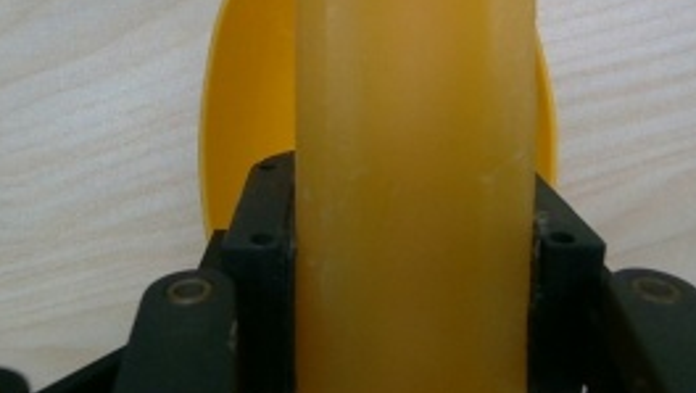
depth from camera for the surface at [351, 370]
7.6 cm.
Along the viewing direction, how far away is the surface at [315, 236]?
7.5 cm.
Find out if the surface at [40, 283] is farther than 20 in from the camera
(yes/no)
No.
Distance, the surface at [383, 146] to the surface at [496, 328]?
2.9 cm.
